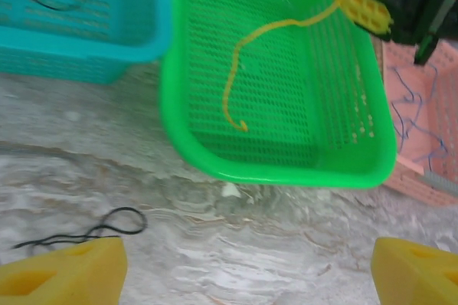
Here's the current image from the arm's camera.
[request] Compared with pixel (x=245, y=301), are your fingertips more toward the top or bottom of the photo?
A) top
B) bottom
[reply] A
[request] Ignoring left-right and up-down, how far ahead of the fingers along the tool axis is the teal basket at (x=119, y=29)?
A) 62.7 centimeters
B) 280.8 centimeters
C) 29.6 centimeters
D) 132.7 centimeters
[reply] C
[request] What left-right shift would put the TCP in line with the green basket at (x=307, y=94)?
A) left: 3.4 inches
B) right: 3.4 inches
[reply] B
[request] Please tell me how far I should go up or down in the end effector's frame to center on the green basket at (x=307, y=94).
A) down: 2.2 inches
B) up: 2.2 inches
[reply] A
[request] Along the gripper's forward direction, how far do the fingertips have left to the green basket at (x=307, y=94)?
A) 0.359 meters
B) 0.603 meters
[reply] A
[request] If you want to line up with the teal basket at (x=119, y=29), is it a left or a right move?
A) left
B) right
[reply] A
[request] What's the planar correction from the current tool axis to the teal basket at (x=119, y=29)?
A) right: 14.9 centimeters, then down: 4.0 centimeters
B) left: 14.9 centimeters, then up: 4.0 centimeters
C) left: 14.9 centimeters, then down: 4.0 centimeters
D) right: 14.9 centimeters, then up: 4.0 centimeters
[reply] B
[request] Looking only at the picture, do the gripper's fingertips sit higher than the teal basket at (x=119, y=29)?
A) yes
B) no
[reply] B
